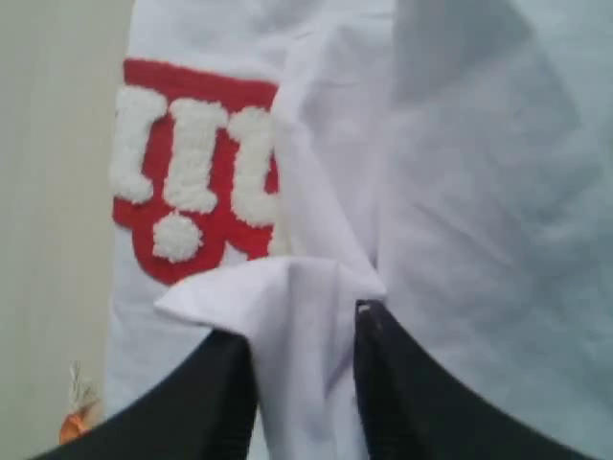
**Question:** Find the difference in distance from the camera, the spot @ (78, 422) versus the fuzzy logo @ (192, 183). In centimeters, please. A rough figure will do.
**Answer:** 6 centimeters

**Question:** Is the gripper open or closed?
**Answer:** The gripper is partly open, with a gap between its two dark fingers.

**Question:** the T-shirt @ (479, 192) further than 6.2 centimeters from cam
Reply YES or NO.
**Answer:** YES

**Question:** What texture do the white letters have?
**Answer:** Fuzzy

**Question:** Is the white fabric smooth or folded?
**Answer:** The white fabric is folded over and bunched up in places.

